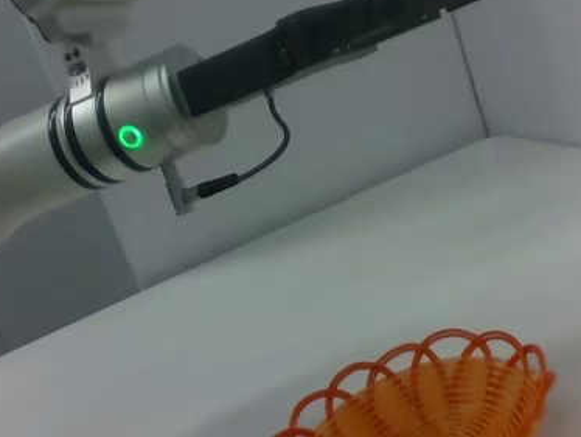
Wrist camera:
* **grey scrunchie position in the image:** not in view
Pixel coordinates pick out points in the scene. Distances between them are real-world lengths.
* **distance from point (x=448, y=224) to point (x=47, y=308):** 643 mm
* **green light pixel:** (x=134, y=139)
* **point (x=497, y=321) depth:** 602 mm
